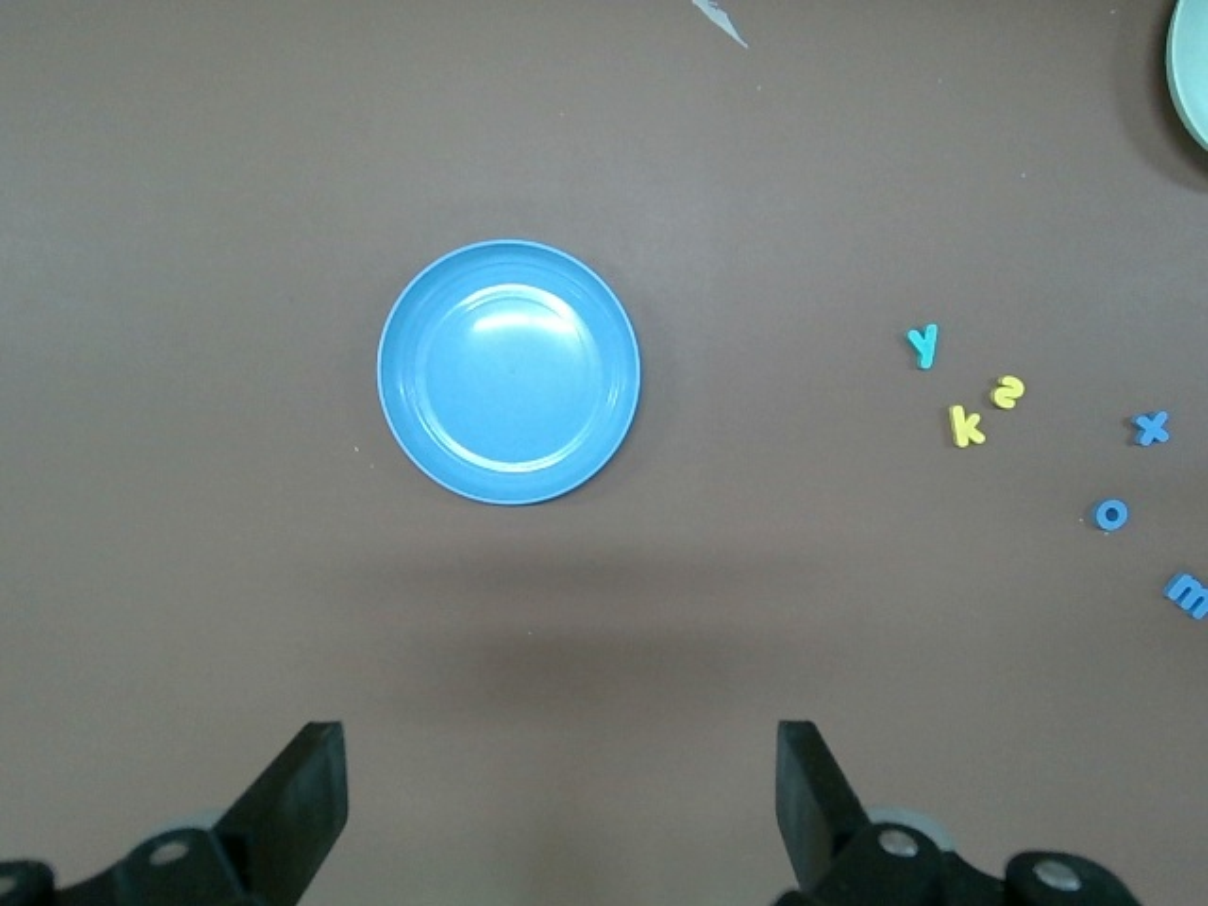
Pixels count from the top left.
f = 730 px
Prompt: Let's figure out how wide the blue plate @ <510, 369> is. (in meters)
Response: approx. 0.198 meters

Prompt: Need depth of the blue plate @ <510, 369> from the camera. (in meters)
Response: approx. 0.566 meters

